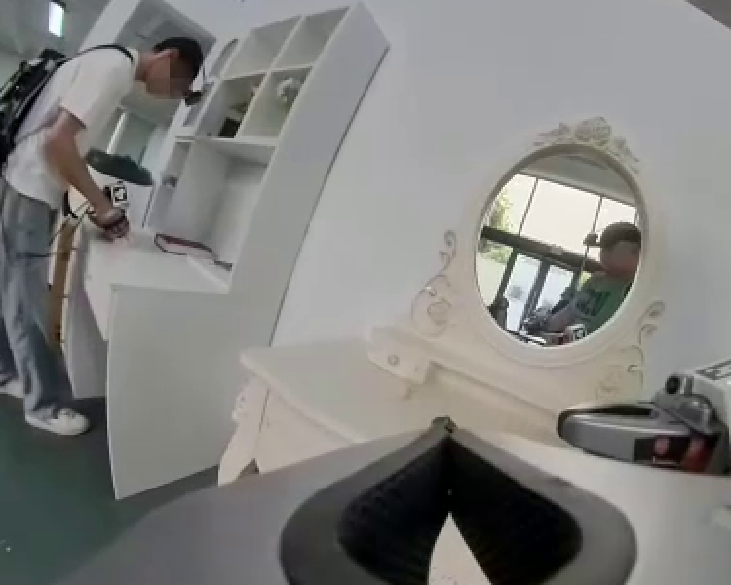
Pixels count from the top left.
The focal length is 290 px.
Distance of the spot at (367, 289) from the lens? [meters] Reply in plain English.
Measured from the camera, the spot at (367, 289) is 0.955 m away.

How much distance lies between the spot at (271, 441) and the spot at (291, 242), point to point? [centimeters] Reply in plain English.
The straight-line distance between the spot at (271, 441) and the spot at (291, 242) is 71.7 cm.

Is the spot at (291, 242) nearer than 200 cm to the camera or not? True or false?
true

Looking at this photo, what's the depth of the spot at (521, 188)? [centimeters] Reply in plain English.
From where the picture was taken, the spot at (521, 188) is about 71.5 cm away.

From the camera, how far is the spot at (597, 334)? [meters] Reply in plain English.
Measured from the camera, the spot at (597, 334) is 0.580 m away.

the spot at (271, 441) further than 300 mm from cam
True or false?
true

